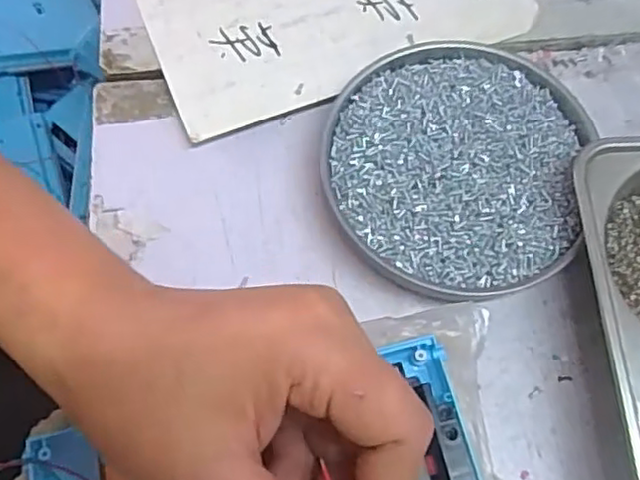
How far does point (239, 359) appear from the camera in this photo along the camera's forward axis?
0.606 ft

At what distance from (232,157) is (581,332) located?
197mm

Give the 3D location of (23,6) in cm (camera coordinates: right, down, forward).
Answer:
(-34.1, -26.9, 78.2)

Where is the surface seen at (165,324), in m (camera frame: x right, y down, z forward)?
(-0.045, 0.024, 0.194)

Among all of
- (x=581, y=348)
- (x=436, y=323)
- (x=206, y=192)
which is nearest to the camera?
(x=436, y=323)

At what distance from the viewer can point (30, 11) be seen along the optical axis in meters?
0.78

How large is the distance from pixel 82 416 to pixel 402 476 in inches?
3.79

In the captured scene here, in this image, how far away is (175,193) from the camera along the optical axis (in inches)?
13.50

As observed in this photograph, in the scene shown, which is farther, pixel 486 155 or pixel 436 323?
pixel 486 155

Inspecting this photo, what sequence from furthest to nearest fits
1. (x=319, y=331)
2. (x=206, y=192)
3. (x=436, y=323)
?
(x=206, y=192), (x=436, y=323), (x=319, y=331)

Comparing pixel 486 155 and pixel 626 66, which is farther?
pixel 626 66

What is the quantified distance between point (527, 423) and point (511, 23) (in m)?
0.22

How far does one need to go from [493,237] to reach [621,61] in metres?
0.15

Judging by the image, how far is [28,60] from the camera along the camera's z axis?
2.484 ft

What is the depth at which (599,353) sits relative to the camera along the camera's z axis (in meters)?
0.31

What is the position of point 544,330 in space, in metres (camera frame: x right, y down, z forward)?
(0.108, 0.043, 0.312)

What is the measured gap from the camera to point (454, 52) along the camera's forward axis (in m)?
0.35

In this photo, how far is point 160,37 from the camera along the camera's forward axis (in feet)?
1.21

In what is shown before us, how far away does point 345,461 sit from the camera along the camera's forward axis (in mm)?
215

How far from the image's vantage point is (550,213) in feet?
1.03

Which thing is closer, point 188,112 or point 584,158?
point 584,158

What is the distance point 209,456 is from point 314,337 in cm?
4.4

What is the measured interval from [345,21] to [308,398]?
25.1cm
